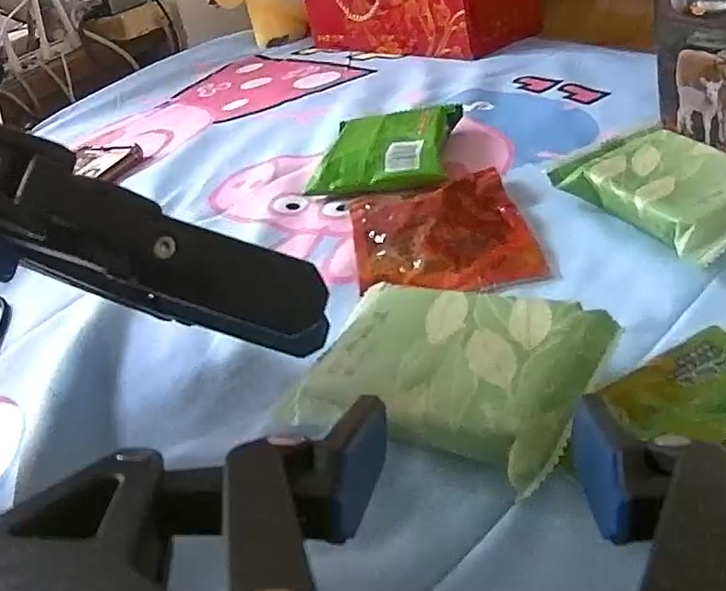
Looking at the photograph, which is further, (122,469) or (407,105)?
(407,105)

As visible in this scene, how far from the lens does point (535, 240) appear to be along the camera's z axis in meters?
0.260

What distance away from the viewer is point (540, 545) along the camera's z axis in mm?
151

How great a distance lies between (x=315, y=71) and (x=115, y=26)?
1.330ft

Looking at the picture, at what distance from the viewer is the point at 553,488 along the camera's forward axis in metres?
0.163

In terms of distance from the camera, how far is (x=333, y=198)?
332mm

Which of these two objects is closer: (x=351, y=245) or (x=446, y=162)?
(x=351, y=245)

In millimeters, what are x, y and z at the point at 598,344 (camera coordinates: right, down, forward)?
(59, 13, 167)

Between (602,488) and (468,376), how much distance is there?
0.078m

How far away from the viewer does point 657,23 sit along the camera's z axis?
298 mm

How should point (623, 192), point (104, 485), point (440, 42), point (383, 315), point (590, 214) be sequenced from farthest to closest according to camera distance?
point (440, 42)
point (590, 214)
point (623, 192)
point (383, 315)
point (104, 485)

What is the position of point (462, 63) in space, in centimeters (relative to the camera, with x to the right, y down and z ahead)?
(7.3, -17.6, 49.9)

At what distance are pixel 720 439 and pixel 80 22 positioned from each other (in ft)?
3.047

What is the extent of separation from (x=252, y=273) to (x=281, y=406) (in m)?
0.071

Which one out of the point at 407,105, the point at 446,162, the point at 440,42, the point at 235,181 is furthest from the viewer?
the point at 440,42

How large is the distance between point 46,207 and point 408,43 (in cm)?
47.2

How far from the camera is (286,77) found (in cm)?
55.5

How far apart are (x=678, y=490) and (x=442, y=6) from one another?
49.2 cm

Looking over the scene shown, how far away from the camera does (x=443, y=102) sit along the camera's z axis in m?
0.418

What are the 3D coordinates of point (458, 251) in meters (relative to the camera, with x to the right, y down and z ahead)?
(0.036, -0.016, 0.257)

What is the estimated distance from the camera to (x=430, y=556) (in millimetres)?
158

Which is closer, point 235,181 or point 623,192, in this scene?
point 623,192

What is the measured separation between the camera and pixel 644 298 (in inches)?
8.40
